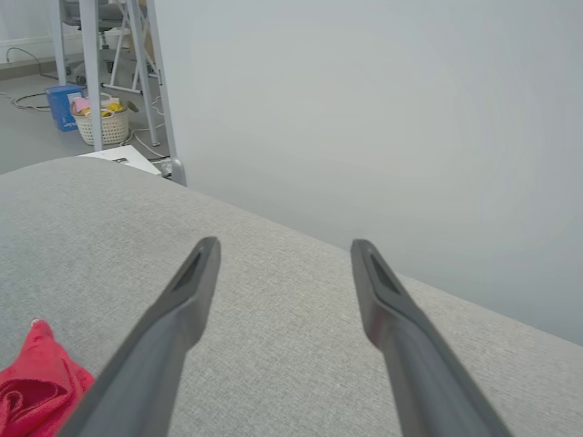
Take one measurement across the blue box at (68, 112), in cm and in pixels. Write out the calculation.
True size ≈ 21.9 cm
Edge pixels: (63, 86), (72, 129)
Apparent size = √((72 − 63)² + (129 − 86)²) = 44 px
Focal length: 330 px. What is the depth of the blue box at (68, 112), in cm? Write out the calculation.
Distance = focal length × true size / apparent size = 330 × 21.9 / 44 = 164.2 cm
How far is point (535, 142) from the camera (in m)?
0.388
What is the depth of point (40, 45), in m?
2.491
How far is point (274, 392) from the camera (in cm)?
24.1
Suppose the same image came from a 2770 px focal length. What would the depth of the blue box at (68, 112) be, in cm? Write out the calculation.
Distance = focal length × true size / apparent size = 2770 × 21.9 / 44 = 1378.7 cm
